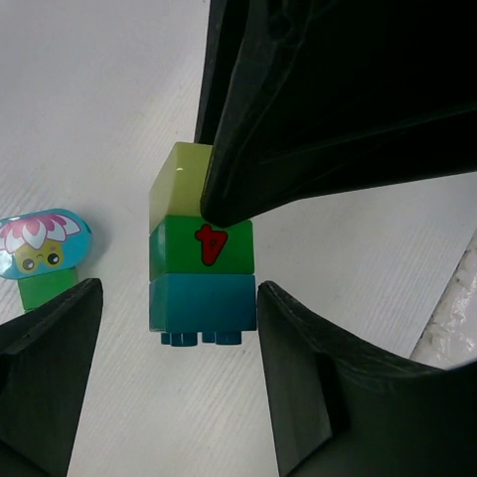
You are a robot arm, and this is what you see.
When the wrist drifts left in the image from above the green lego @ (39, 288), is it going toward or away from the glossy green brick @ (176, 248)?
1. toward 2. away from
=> 2.
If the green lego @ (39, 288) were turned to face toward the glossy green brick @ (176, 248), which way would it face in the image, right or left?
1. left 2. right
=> 2.
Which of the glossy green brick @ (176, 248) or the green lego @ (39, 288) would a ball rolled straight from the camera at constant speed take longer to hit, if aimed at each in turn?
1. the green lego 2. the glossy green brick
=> 1.
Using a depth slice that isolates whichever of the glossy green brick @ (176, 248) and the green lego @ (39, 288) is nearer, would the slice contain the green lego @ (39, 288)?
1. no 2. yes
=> 1.
